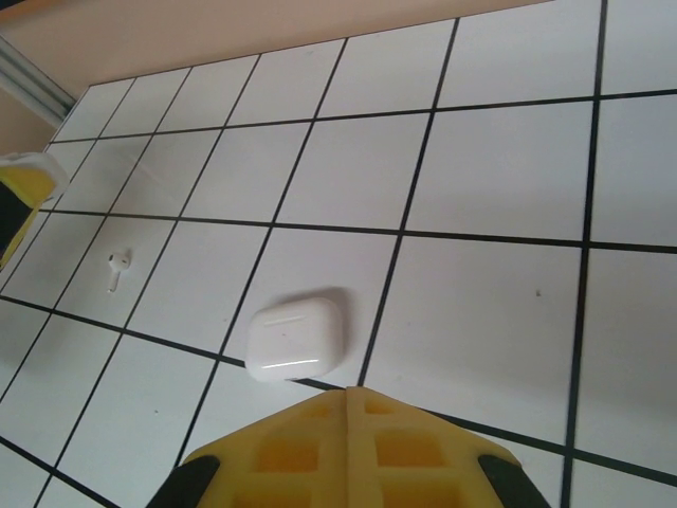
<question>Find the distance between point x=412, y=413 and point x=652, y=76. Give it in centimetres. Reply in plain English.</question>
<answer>I'd say 26.9 cm.</answer>
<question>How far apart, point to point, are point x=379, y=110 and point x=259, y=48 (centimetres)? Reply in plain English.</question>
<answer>roughly 18.9 cm</answer>
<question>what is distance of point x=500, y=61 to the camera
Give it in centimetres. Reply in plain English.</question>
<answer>Its depth is about 29.0 cm.</answer>
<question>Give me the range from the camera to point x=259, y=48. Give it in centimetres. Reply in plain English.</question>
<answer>Somewhere near 42.8 cm.</answer>
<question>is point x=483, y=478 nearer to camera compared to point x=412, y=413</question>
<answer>yep</answer>
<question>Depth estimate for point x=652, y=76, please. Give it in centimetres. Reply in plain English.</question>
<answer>It's roughly 23.9 cm from the lens.</answer>
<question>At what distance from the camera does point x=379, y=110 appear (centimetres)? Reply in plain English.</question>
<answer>About 31.7 cm from the camera.</answer>
